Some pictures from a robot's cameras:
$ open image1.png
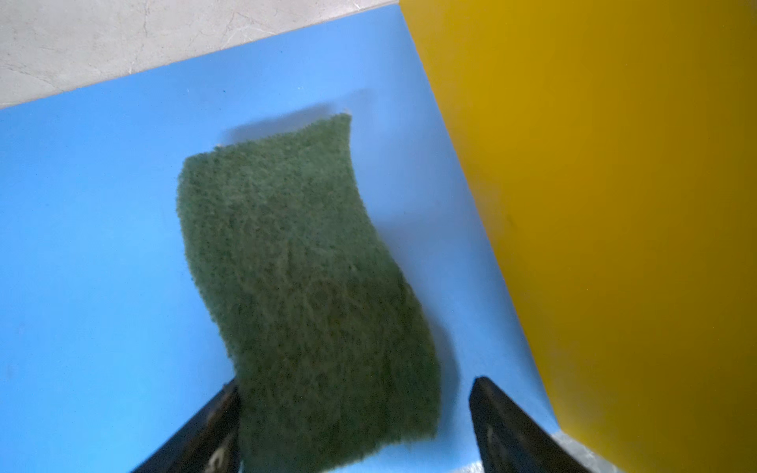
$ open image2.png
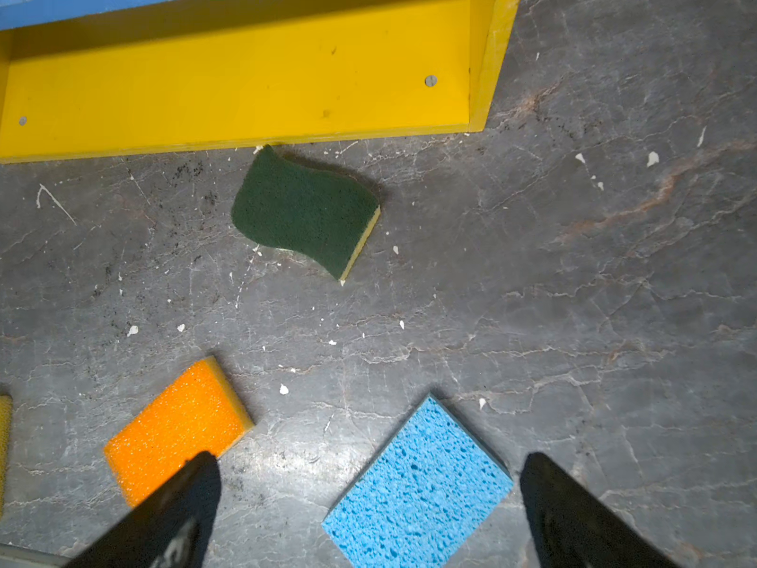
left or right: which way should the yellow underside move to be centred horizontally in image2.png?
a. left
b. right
b.
